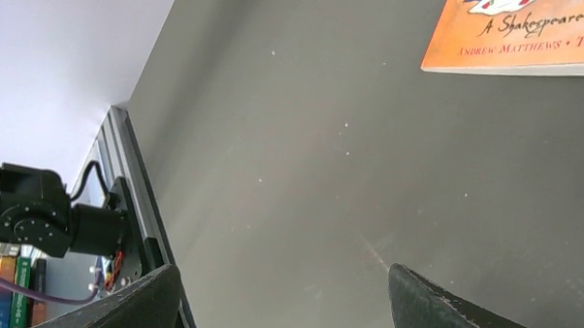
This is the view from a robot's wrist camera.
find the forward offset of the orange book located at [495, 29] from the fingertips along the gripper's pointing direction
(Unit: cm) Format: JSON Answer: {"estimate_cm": 11.6}
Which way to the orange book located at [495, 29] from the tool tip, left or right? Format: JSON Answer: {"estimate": "right"}
